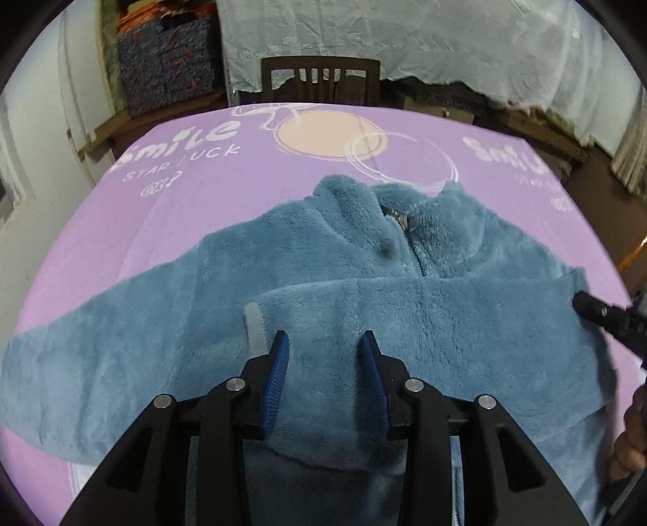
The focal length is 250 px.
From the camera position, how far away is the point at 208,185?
8.92 inches

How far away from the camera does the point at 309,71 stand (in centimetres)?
52.8

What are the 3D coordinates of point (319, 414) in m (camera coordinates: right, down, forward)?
(-0.002, 0.060, 0.095)

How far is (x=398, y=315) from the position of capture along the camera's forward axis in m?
0.128

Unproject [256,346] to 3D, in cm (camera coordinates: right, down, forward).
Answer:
(-3.2, 3.4, 11.2)

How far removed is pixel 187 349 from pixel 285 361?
57 millimetres

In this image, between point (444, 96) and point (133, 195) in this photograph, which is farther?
point (444, 96)

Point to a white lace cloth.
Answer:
[404, 45]

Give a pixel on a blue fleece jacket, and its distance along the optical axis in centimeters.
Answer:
[336, 247], 15.4 centimeters

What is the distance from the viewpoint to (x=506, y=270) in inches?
6.15

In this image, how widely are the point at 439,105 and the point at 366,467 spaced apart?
1.166m

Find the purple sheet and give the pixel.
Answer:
(194, 211)

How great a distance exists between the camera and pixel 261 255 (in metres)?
0.148

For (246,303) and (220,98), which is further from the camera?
(220,98)

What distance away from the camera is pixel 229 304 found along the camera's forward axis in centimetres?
13.0

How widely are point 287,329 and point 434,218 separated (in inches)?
4.93

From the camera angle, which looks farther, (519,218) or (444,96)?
(444,96)

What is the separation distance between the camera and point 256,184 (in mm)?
227

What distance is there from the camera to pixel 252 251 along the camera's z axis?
5.88 inches

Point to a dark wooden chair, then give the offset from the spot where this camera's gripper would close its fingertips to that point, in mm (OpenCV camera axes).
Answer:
[320, 81], offset (-14, -662, 499)

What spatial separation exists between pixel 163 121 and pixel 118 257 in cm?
96.6
